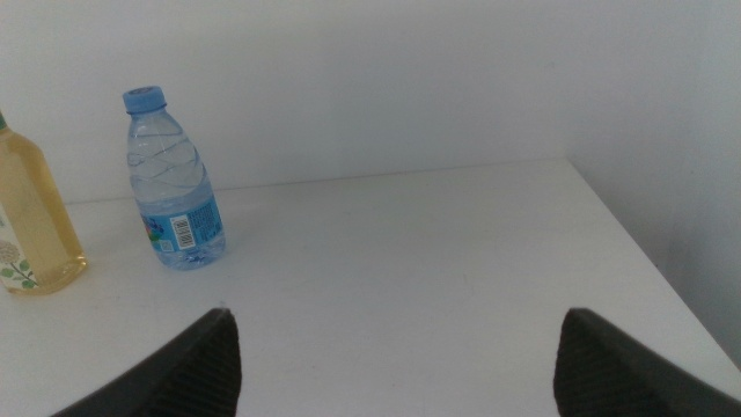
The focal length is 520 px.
From the tips of the fingers, how far is it to the bottle located at 170,184 in centimetres? Number only.
39.1
